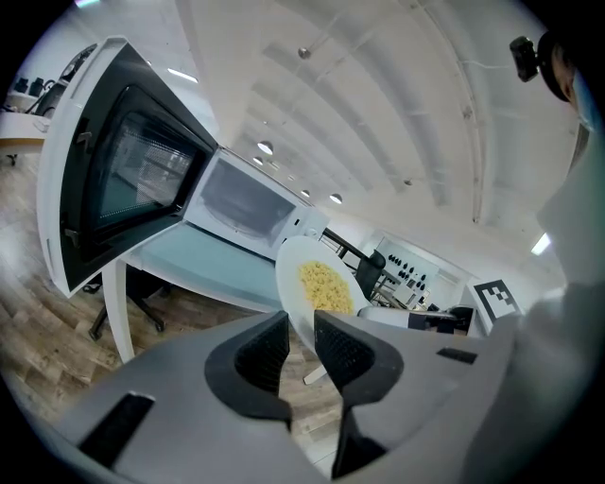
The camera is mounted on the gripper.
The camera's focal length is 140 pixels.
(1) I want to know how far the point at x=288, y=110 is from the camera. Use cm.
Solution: 315.6 centimetres.
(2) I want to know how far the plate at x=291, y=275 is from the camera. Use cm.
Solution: 14.1 centimetres.
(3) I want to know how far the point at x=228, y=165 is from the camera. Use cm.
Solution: 35.5 centimetres.
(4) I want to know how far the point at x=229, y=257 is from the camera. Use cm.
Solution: 37.9 centimetres.
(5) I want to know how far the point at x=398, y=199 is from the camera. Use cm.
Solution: 439.7 centimetres.
